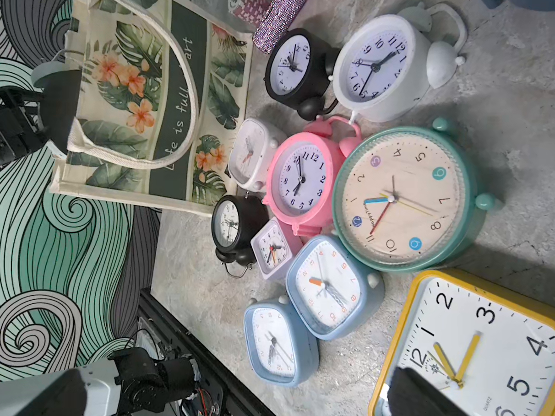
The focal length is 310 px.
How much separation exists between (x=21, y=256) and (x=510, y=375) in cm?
78.6

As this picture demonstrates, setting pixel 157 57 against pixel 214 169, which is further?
pixel 214 169

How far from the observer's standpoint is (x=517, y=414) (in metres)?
0.24

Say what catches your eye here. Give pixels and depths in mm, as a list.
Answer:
- canvas bag (134, 82): 380 mm

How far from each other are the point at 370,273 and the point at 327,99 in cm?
20.9

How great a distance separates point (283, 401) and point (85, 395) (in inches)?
14.53

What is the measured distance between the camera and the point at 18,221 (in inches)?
22.56

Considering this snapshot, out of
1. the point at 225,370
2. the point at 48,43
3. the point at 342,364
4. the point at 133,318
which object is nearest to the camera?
the point at 342,364

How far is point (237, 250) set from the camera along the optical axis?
439 mm

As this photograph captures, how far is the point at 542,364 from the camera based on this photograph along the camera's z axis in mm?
230

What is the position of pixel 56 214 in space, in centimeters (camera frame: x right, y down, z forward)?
(-49.5, 1.3, 62.0)

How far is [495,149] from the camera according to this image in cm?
28.7

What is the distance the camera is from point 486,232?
0.28 m

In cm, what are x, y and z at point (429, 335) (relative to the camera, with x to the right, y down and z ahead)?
(12.3, 10.0, 28.1)

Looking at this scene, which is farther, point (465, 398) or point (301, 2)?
point (301, 2)

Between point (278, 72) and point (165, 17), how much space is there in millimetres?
172

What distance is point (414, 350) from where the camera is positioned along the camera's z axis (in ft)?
0.94

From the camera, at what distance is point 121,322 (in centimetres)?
74.9
